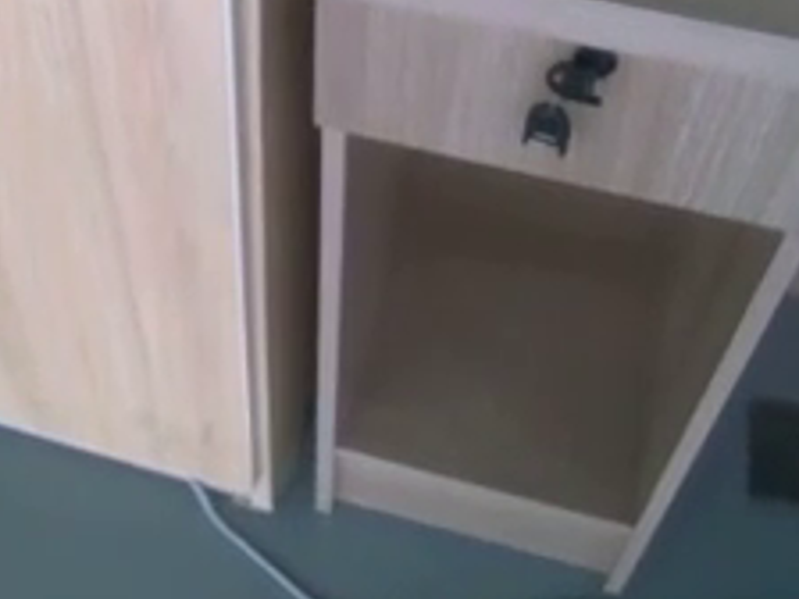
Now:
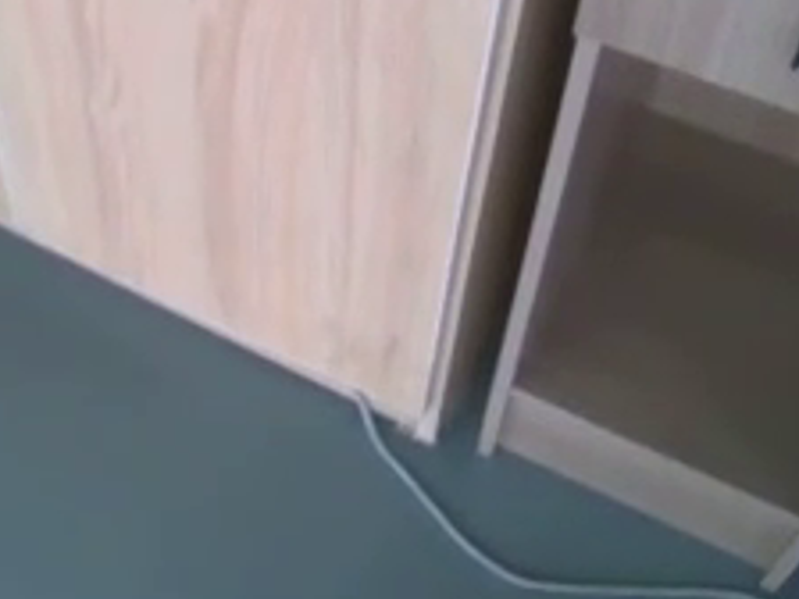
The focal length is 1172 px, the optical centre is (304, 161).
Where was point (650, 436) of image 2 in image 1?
[476, 471]
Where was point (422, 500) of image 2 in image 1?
[269, 571]
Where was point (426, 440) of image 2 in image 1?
[263, 508]
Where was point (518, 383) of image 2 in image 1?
[342, 444]
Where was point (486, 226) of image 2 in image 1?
[275, 307]
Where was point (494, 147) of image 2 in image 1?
[262, 239]
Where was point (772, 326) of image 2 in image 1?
[577, 337]
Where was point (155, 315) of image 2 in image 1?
out of view
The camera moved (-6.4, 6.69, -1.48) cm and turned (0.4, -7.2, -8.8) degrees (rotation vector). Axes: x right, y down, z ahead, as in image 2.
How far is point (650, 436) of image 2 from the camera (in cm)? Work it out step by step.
Match in image 1: (476, 471)
Lens distortion: small
With the camera's turn undone = (476, 471) rotated by (-0.4, 7.2, 8.8) degrees = (578, 522)
Shift in y = 522 − 436 = 86 px
Pixels from centre = 522 − 161 = 361 px
Depth = (focal length × move down − pixels from centre × move ahead) ÷ shift = (1172 × 6.69 − 361 × (-1.48)) ÷ 86 = (7840.68 − (-534.28)) ÷ 86 = 8374.96 ÷ 86 = 97.4 cm
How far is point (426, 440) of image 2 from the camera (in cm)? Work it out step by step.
Match in image 1: (263, 508)
Lens distortion: small
With the camera's turn undone = (263, 508) rotated by (-0.4, 7.2, 8.8) degrees = (357, 518)
Shift in y = 518 − 440 = 78 px
Pixels from centre = 518 − 161 = 357 px
Depth = (focal length × move down − pixels from centre × move ahead) ÷ shift = (1172 × 6.69 − 357 × (-1.48)) ÷ 78 = (7840.68 − (-528.36)) ÷ 78 = 8369.04 ÷ 78 = 107.3 cm
